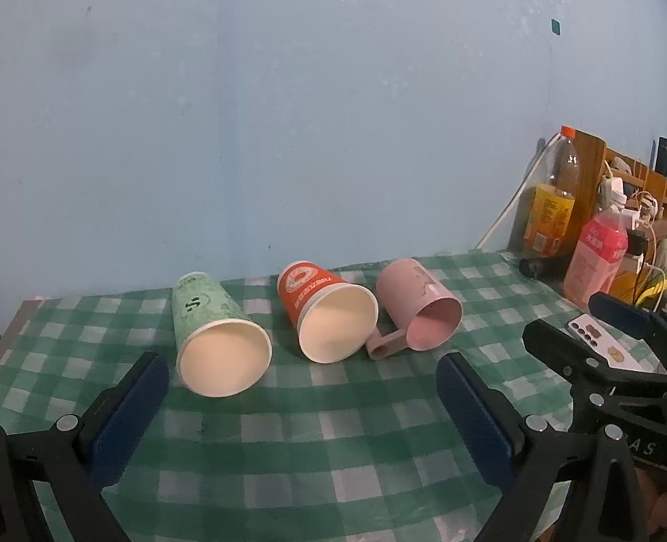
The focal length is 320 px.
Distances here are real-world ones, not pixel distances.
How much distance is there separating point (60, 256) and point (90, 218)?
0.08m

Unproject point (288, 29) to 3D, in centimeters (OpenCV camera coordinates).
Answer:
(-4.5, -28.2, 29.9)

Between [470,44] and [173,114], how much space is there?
43.1 centimetres

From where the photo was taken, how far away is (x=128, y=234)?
14.28 inches

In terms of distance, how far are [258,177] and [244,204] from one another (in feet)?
0.13

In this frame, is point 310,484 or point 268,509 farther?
point 310,484

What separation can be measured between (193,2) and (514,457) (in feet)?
1.45

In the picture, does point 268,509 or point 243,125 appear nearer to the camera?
point 268,509

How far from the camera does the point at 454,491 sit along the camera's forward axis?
212 millimetres

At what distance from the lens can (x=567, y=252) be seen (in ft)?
1.74

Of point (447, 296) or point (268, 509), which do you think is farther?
point (447, 296)

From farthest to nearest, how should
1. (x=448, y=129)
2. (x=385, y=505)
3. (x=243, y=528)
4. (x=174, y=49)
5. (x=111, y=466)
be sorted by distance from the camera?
1. (x=448, y=129)
2. (x=174, y=49)
3. (x=385, y=505)
4. (x=243, y=528)
5. (x=111, y=466)

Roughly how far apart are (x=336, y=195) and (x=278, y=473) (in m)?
0.34

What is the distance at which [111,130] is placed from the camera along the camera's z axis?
0.953ft

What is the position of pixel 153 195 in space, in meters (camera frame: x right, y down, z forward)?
(-0.223, -0.094, 0.350)

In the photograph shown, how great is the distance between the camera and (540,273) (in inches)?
19.75

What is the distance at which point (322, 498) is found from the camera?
0.21 m

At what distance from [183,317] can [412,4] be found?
1.557ft

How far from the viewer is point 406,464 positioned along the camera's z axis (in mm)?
237

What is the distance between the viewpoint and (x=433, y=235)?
526 mm

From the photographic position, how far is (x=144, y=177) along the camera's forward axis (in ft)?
1.10

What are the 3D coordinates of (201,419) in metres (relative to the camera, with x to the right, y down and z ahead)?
(-0.117, 0.137, 0.255)

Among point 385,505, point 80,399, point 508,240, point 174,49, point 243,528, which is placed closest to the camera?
point 243,528
